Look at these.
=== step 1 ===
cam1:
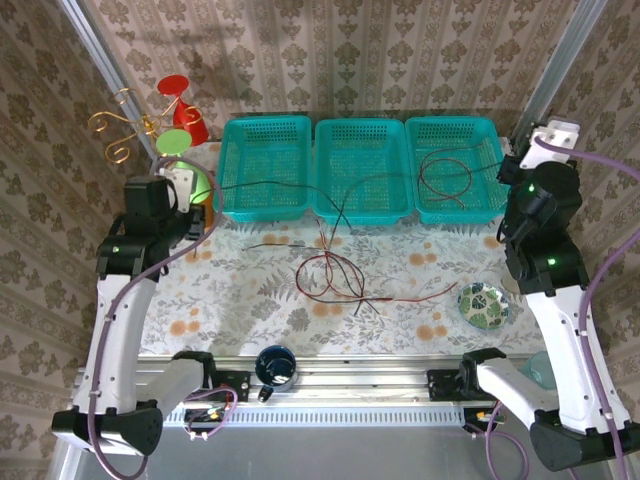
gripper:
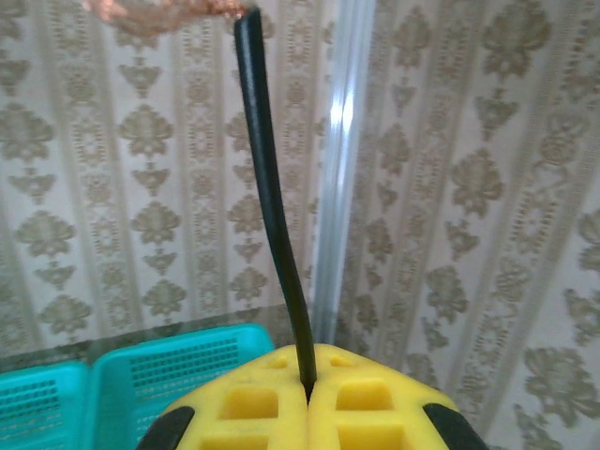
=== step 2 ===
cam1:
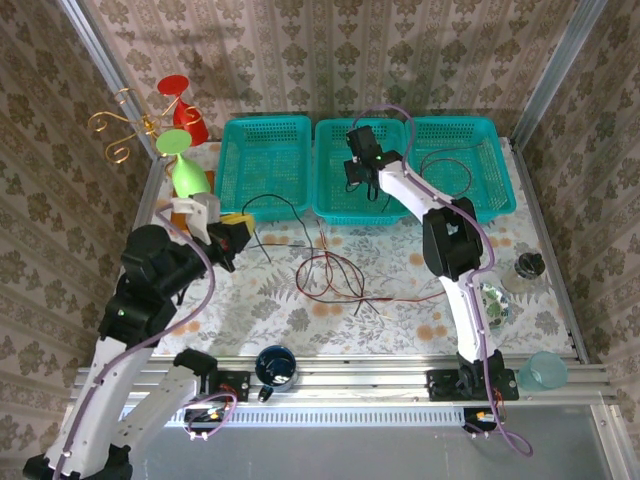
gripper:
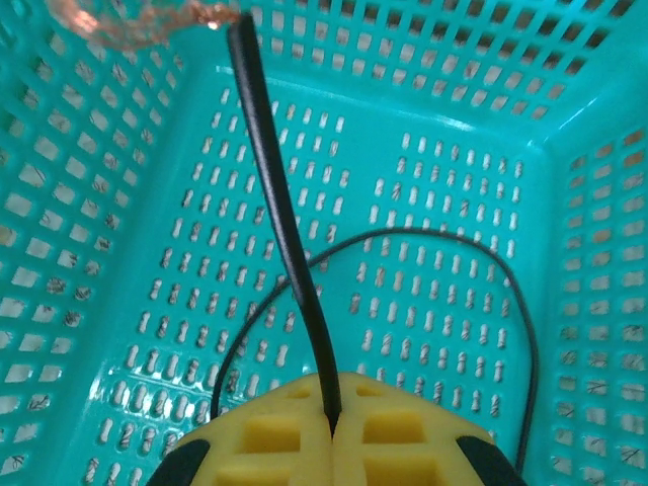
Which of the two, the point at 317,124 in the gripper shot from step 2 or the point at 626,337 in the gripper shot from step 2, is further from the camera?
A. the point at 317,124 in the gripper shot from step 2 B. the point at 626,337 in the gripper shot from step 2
A
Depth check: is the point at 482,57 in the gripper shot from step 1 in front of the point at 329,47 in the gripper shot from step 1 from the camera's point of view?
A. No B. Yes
B
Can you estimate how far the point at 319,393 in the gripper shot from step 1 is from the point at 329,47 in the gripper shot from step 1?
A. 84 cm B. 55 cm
B
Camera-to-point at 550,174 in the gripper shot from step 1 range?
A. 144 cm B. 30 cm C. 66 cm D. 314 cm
B
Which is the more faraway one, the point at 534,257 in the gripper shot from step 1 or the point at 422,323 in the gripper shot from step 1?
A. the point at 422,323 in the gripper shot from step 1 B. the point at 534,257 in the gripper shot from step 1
A
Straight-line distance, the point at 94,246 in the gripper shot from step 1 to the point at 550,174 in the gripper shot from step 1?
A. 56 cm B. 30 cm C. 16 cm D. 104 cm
A
